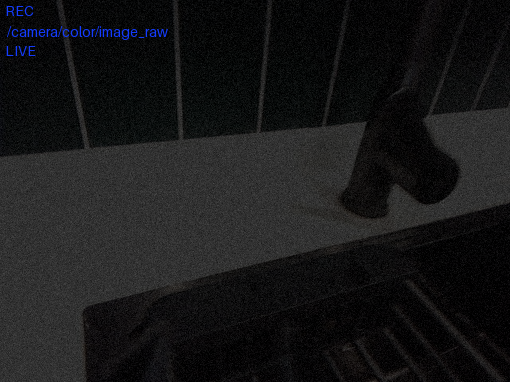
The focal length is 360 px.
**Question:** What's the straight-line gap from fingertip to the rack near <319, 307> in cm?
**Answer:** Roughly 18 cm

